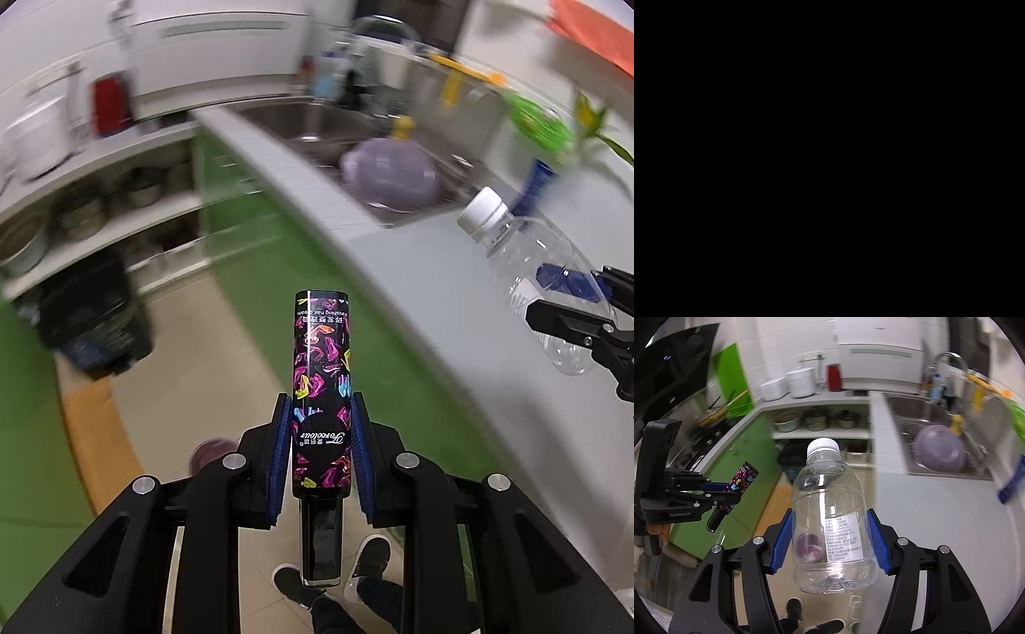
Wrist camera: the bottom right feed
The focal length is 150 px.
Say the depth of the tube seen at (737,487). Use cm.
18.0 centimetres from the camera.
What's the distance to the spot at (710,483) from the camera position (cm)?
I'd estimate 16.6 centimetres.
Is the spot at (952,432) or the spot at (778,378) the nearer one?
The spot at (952,432) is closest.
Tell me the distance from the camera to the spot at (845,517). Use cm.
Estimated at 8.9 centimetres.
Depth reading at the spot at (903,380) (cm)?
It's 75.1 centimetres away.
